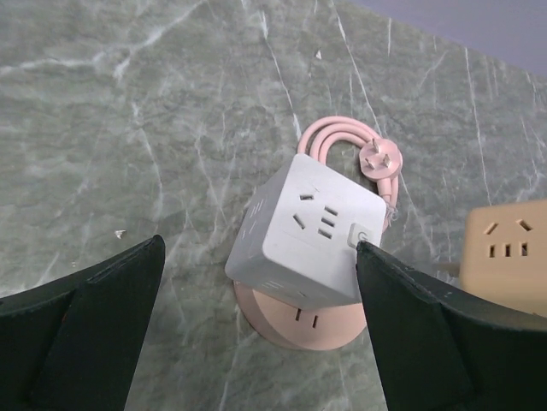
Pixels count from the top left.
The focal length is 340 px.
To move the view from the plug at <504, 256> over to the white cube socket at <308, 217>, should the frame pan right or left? left
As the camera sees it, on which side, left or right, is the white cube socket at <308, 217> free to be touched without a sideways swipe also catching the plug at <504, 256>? left
